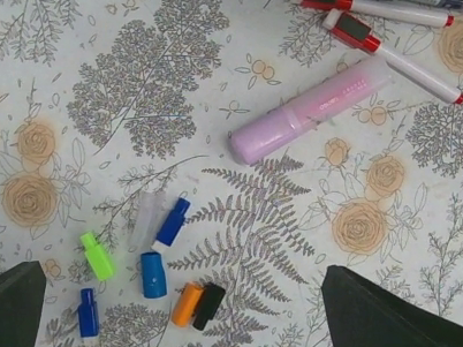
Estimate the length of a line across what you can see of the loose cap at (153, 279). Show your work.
Physical size ≈ 3.2 cm
Opposite edges: (152, 251), (155, 297)
Size in the image = √((155 − 152)² + (297 − 251)²) = 46 px
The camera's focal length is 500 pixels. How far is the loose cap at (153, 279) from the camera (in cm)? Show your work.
Depth = focal length × physical size ÷ size in the image = 500 × 3.2 ÷ 46 = 34.8 cm
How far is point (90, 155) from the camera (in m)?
0.351
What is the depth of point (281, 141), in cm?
33.4
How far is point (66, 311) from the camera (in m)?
0.361
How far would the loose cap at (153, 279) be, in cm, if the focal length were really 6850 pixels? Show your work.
Depth = focal length × physical size ÷ size in the image = 6850 × 3.2 ÷ 46 = 476.5 cm
